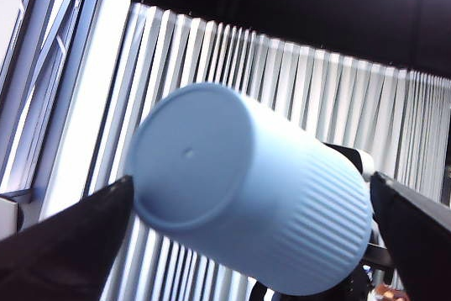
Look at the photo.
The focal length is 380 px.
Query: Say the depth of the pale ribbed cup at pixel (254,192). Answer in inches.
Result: ~4.6 in.
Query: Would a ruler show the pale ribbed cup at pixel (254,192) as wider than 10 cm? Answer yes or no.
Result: No.
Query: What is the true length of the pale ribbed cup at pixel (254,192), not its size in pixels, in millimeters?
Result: ~95 mm.
